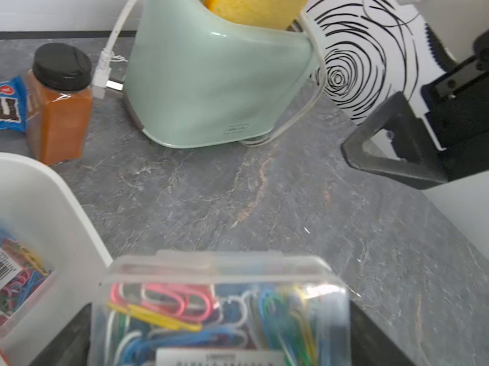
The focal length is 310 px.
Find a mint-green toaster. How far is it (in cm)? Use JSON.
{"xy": [215, 75], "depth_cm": 30.8}
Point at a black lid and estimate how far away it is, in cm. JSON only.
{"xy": [62, 64], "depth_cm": 24.3}
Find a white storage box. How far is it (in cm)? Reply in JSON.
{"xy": [2, 186], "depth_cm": 22.9}
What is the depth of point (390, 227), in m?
0.479
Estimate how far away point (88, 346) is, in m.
0.073
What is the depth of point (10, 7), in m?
0.405
